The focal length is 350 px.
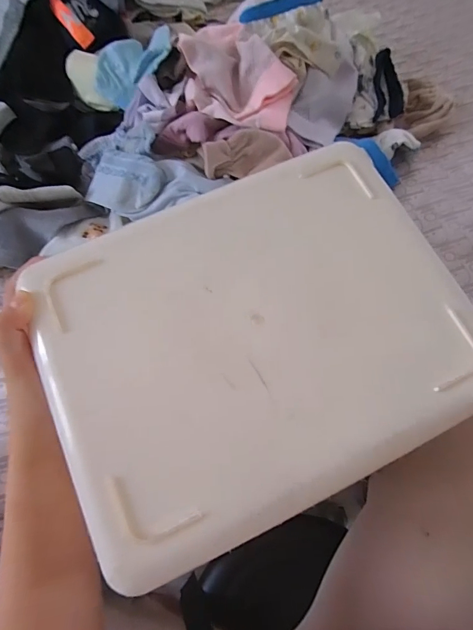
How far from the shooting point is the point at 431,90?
0.560 m

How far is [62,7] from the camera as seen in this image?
50.3 centimetres

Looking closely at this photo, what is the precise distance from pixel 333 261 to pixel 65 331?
0.663ft

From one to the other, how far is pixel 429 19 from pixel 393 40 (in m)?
0.119

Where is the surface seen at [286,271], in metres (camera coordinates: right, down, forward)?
(0.038, -0.033, 0.269)

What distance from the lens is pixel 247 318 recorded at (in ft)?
0.830

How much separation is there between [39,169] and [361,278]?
46.3 cm

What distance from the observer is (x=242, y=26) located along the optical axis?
50.1cm

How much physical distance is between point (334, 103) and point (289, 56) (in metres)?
0.090

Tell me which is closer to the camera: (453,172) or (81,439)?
(81,439)

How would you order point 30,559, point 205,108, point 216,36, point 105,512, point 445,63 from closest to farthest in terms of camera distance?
point 105,512, point 30,559, point 205,108, point 216,36, point 445,63

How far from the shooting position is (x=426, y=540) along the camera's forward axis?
1.290ft

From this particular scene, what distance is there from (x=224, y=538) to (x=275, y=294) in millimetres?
164

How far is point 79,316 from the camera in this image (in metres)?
0.252

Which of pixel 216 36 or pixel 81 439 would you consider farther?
pixel 216 36

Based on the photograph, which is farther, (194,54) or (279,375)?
(194,54)

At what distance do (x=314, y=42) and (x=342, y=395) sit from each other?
1.646ft

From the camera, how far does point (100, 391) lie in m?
0.239

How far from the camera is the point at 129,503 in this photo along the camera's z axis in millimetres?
217

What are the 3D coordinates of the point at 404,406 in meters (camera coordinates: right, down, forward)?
(0.112, 0.061, 0.238)

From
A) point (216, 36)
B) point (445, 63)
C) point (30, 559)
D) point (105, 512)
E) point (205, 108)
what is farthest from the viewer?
point (445, 63)

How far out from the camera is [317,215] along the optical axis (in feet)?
0.925

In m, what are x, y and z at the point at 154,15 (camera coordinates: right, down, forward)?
(-0.147, -0.542, 0.641)
